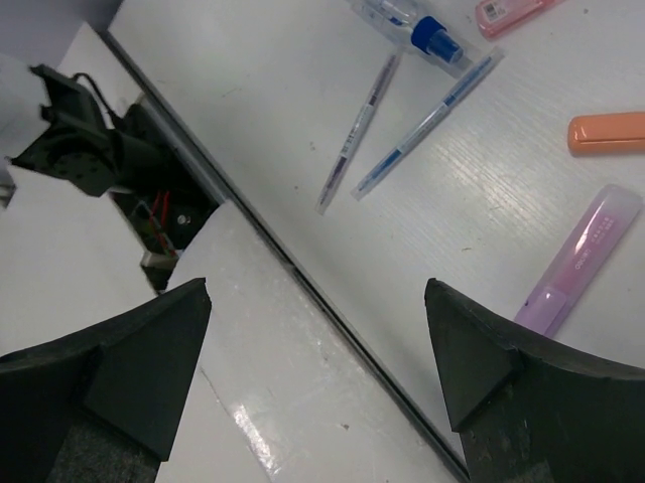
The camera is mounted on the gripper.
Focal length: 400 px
> left or right for the orange highlighter near column 608, row 133
Format: JSON
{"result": "right"}
> For alignment with the purple highlighter near column 579, row 264, would you move the gripper left or right? Format: JSON
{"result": "right"}
> Compute the distance along the gripper's forward axis from the finger tips to the purple highlighter near column 579, row 264. I need it in centimetres. Format: JSON
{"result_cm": 6.4}
